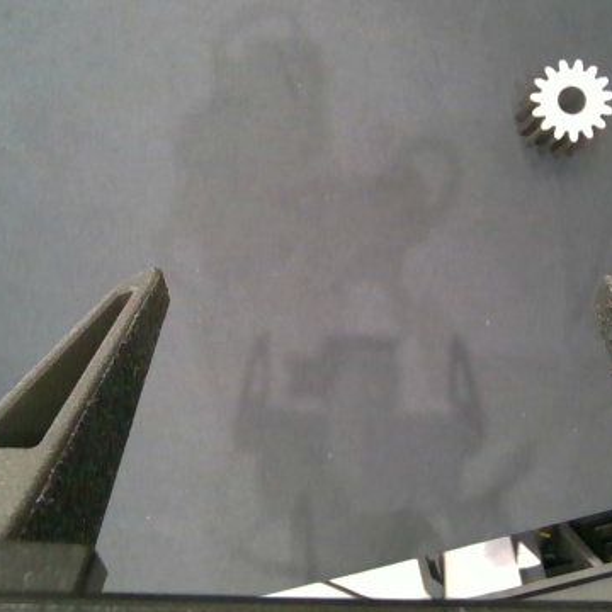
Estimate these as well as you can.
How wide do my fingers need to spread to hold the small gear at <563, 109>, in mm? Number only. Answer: 39
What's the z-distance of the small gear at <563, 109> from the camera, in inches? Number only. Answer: 11.7
